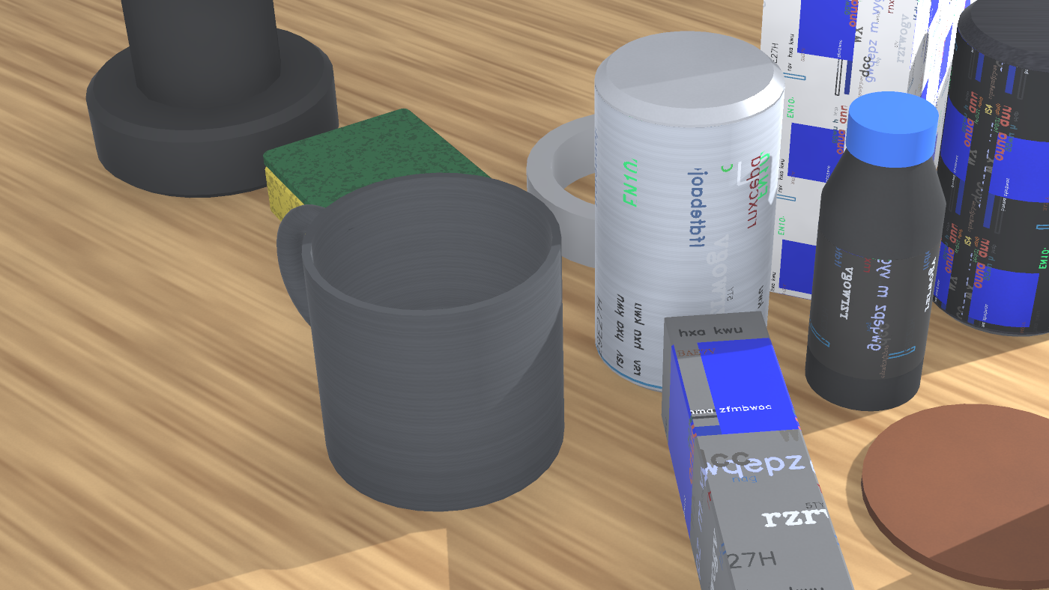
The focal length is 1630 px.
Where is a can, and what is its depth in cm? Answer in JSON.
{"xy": [682, 189], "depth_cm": 55.5}
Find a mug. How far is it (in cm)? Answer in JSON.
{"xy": [436, 370], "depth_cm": 52.7}
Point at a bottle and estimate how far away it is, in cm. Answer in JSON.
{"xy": [877, 256], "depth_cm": 56.1}
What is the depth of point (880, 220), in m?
0.554
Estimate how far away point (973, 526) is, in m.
0.544
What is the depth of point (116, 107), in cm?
73.5
